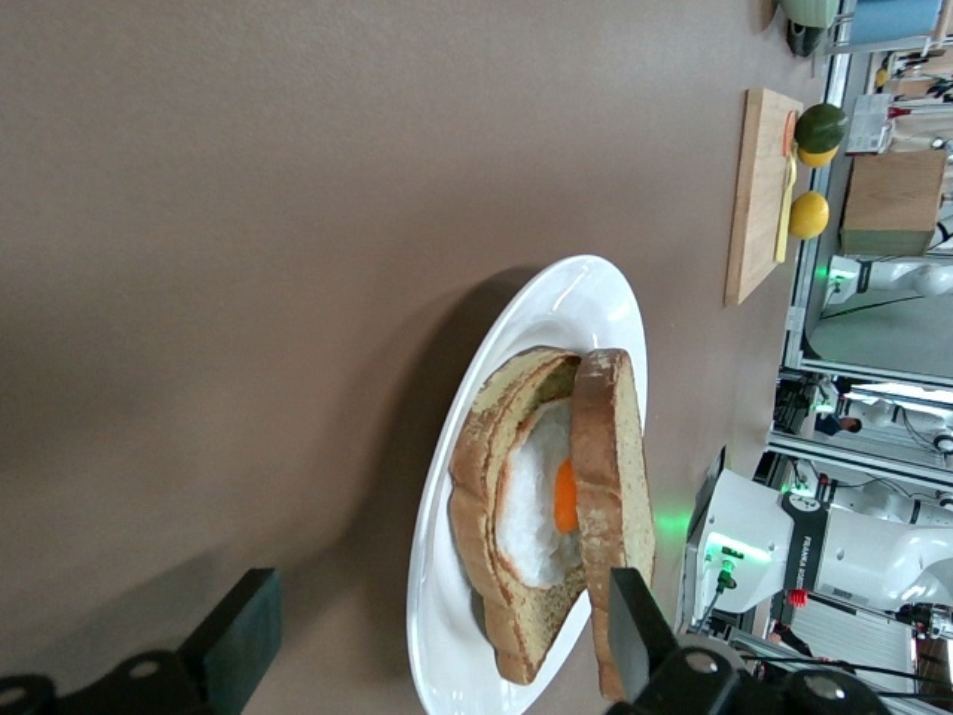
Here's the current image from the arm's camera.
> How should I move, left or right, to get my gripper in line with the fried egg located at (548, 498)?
Right!
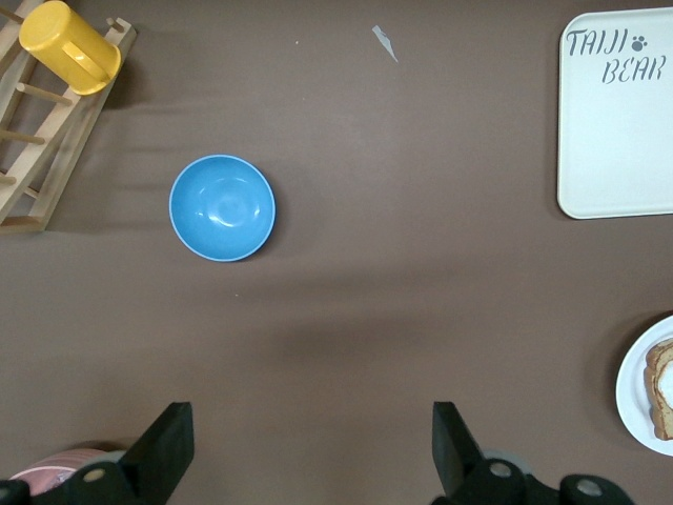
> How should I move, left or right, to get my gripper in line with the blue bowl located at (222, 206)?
Left!
